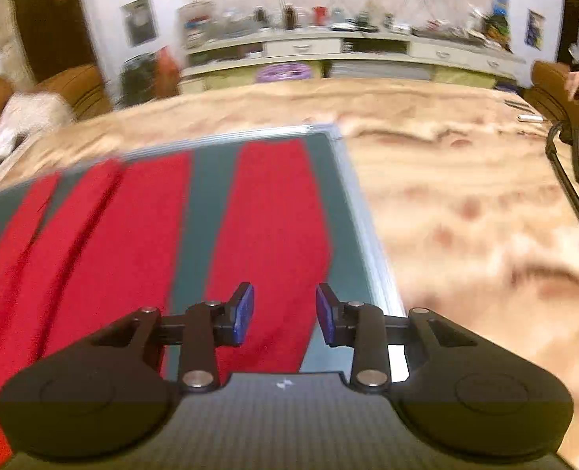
Is point [84, 80] more in the foreground than point [77, 386]?
Answer: no
Need depth of point [124, 111] from the camera. (in mm) A rough figure will do.
Answer: 608 millimeters
Can you tell if point [387, 165] is closer to the camera than point [312, 14]?
Answer: yes
